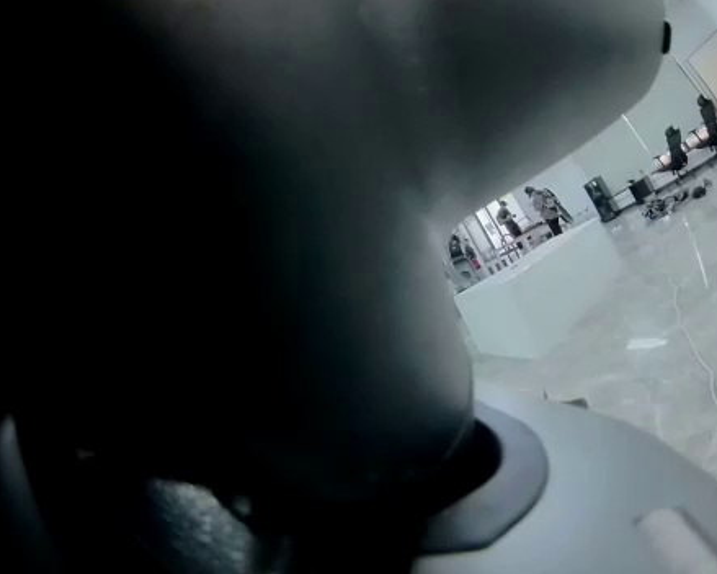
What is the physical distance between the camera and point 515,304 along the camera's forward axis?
1451 mm

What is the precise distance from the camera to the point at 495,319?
5.639 feet

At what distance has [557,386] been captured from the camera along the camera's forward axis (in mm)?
1020

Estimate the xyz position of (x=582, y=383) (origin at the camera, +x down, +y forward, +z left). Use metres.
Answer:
(0.510, 0.908, -1.052)

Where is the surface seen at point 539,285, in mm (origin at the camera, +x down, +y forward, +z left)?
(25, 1463, -1247)

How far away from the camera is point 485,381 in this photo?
1.575 meters

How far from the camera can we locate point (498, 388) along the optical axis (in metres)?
1.394

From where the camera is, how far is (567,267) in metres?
1.509

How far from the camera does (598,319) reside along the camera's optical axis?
4.148ft

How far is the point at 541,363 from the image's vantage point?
4.319 ft

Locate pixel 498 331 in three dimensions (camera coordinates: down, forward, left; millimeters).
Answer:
(364, 1729, -1062)

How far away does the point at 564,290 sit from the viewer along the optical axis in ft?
4.848
